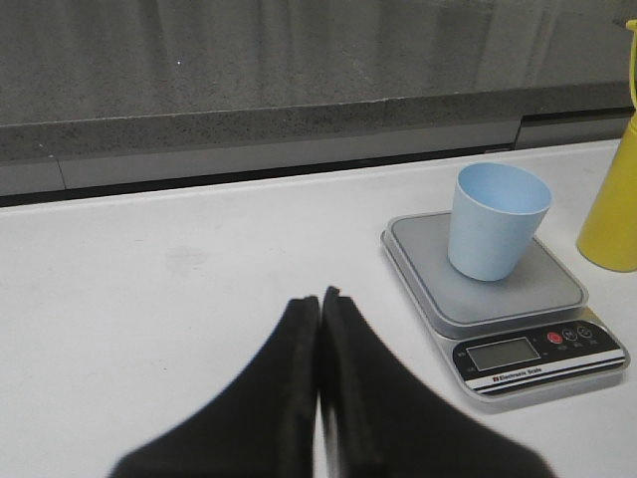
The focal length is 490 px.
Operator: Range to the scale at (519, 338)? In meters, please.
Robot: Around 0.397 m
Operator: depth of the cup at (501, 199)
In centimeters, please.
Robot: Around 42.8 cm
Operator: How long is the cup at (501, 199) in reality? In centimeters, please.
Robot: Around 9.9 cm
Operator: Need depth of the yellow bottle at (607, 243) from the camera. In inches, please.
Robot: Around 19.3 in
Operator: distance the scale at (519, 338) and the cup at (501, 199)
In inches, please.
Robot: Around 4.6 in
